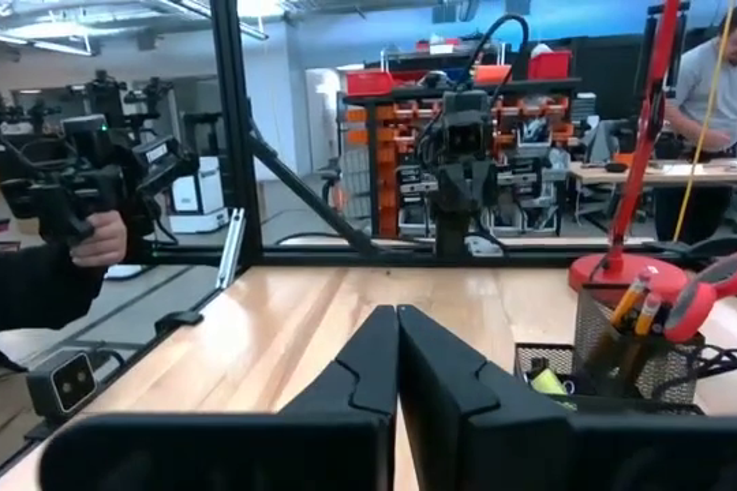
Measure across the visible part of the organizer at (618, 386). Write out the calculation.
Physical span ≈ 15.0 cm
Edge pixels: (516, 346), (701, 350)
Apparent span = √((701 − 516)² + (350 − 346)²) = 185 px
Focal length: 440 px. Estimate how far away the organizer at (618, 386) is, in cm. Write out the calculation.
Distance = focal length × physical span ÷ apparent span = 440 × 15.0 ÷ 185 = 35.7 cm
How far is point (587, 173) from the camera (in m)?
2.115
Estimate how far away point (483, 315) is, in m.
0.565
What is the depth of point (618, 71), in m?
3.361
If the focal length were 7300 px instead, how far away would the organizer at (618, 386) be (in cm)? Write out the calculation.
Distance = focal length × physical span ÷ apparent span = 7300 × 15.0 ÷ 185 = 591.9 cm
